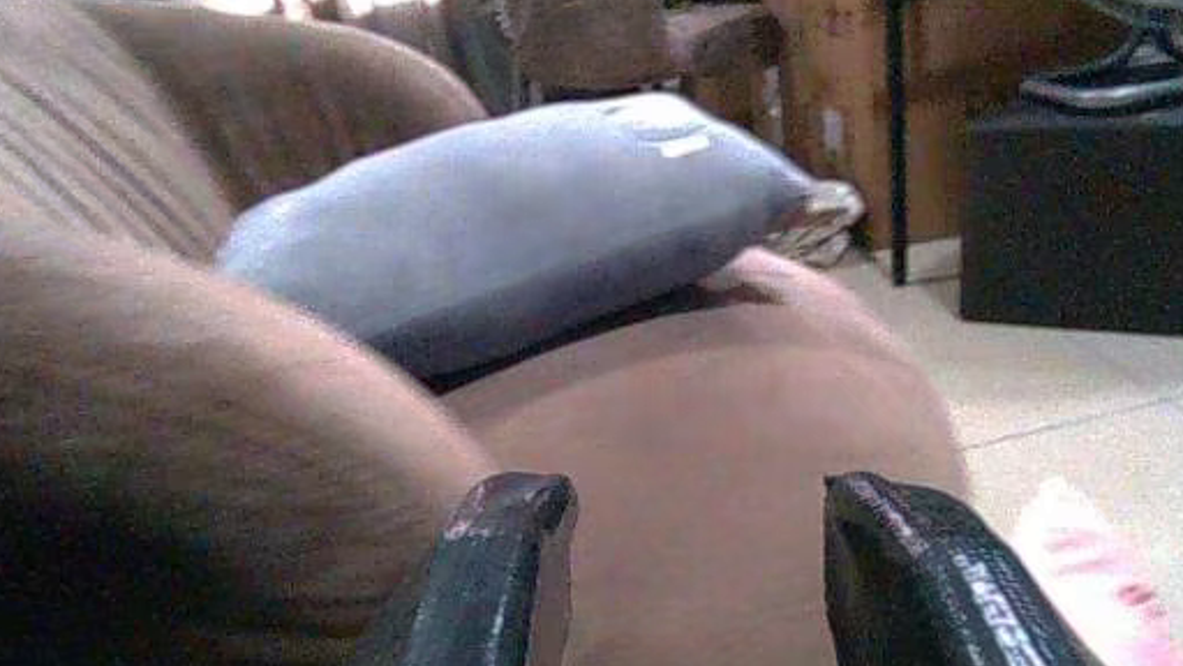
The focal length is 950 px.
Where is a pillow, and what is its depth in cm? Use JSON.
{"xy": [454, 248], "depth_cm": 60.3}
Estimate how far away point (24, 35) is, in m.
0.702
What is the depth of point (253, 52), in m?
0.823
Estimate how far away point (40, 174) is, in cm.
61.6
